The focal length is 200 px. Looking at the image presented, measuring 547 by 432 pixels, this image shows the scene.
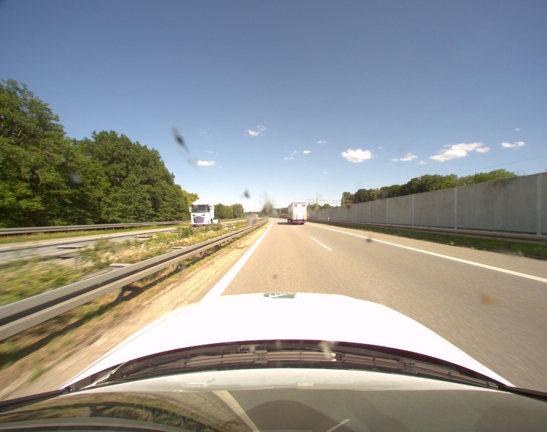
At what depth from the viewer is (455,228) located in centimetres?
1274

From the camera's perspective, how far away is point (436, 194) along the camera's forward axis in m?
14.3

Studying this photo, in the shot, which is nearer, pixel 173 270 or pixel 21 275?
pixel 21 275

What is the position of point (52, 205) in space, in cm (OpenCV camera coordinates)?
(-3893, -157, 3541)

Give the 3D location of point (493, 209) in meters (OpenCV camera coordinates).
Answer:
(11.11, -0.28, 10.52)

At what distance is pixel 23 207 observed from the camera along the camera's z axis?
93.0 feet

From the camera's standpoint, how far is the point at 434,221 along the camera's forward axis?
1445cm

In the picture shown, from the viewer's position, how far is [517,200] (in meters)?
9.47

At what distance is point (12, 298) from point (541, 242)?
12.6 meters

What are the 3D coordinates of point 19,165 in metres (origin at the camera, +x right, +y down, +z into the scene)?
(-37.99, -7.16, 30.14)

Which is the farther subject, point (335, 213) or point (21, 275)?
point (335, 213)

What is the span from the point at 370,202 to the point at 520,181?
15.2 meters

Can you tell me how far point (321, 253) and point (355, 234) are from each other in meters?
9.12

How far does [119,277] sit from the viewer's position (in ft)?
10.2

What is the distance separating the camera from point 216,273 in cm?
570

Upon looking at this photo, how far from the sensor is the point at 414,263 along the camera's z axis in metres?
6.53

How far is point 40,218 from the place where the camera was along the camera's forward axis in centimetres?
4050

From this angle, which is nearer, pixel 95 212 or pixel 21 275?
pixel 21 275

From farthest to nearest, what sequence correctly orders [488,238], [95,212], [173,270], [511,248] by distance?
[95,212] → [488,238] → [511,248] → [173,270]

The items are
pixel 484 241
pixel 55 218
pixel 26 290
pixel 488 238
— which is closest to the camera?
pixel 26 290

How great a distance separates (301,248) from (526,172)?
10815 mm

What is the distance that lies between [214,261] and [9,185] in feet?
128

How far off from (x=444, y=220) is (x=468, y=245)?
170 inches
